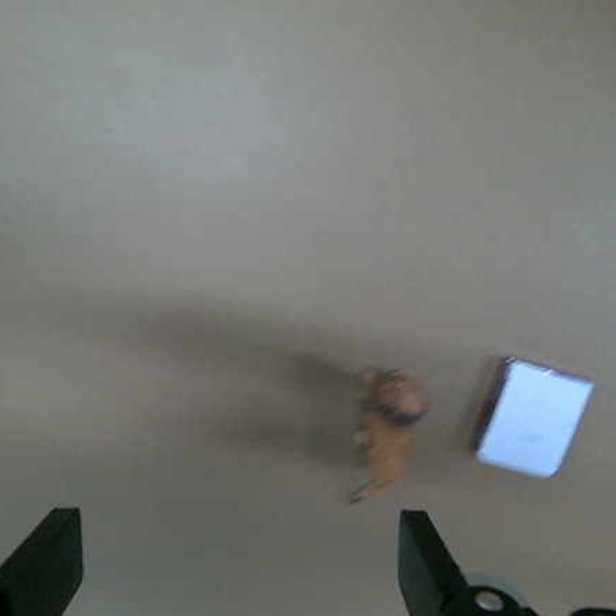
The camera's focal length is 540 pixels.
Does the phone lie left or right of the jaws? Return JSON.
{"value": "right"}
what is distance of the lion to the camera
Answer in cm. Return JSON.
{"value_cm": 39.6}
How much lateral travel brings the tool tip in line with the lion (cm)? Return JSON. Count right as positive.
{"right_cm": 9.6}
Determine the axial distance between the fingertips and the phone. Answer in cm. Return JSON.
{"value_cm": 27.2}
